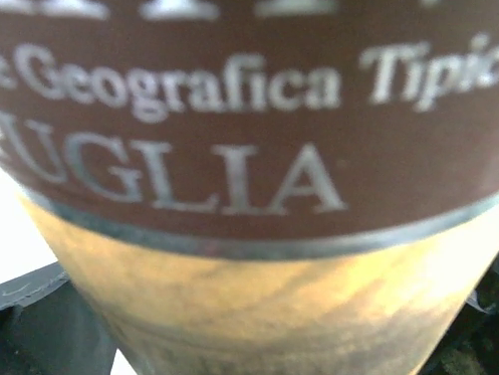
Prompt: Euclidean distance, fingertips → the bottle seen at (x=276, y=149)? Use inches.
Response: 4.4in

